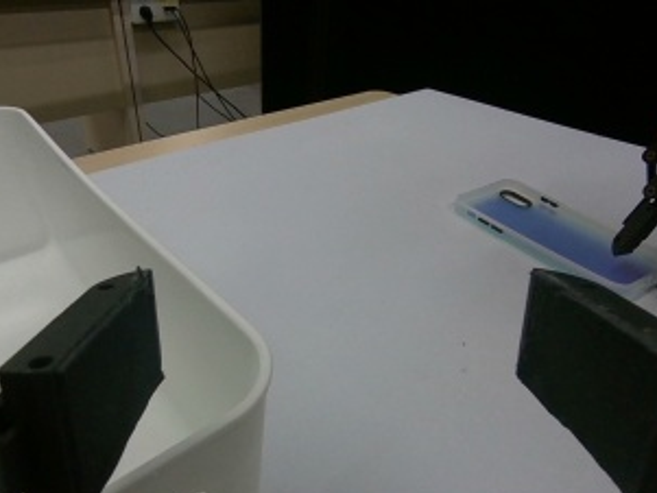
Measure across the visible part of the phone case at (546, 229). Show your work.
True span ≈ 15.6 cm
Endpoints: (470, 192), (654, 283)
Span in pixels = sqrt((654 - 470)^2 + (283 - 192)^2) = 205 px
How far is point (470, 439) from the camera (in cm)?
21.8
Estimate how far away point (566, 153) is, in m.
0.525
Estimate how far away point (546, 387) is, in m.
0.091
